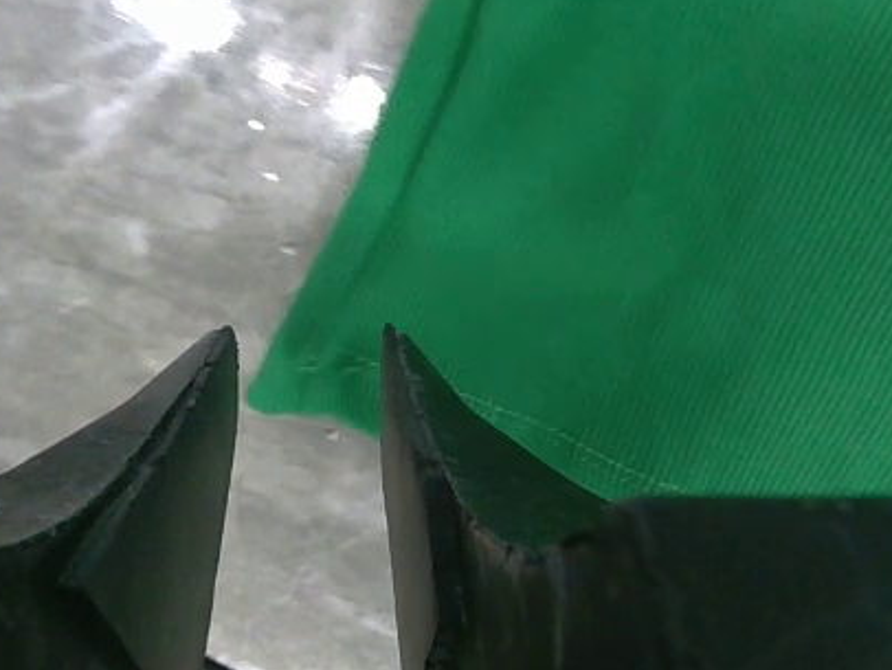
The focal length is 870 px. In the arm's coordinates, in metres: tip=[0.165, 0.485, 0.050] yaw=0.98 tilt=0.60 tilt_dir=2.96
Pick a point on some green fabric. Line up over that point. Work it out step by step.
Green fabric: pixel (686, 198)
Where the gripper would land: (353, 289)
Gap right in the image ≈ 0.061 m
Gap up in the image ≈ 0.024 m
Image right, in the arm's axes = (cos(yaw), sin(yaw)) = (cos(0.98), sin(0.98)) = (0.557, 0.830)
Image up, in the arm's axes = (-sin(yaw), cos(yaw)) = (-0.830, 0.557)
Move = gap right × image right + gap up × image up = 0.061 × (0.557, 0.830) + 0.024 × (-0.830, 0.557) = (0.014, 0.064) m
Target = tip + move = (0.165, 0.485) + (0.014, 0.064) = (0.179, 0.549) m
Length of the move = √(0.014² + 0.064²) = 0.066 m
Lined up before the move (within 0.02 m)? 0.066 ≥ 0.02, so no
